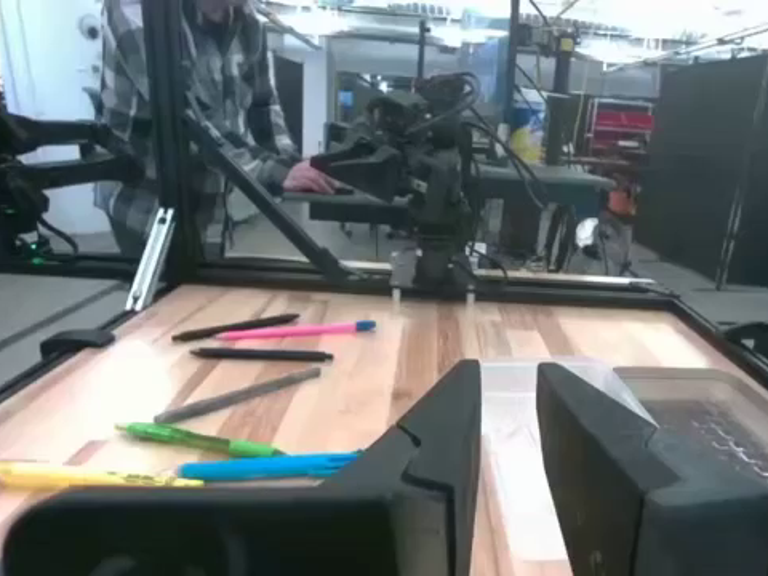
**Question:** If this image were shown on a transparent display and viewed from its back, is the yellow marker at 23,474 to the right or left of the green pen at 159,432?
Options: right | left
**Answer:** right

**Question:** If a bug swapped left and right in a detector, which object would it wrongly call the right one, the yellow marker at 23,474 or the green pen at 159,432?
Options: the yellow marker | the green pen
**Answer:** the yellow marker

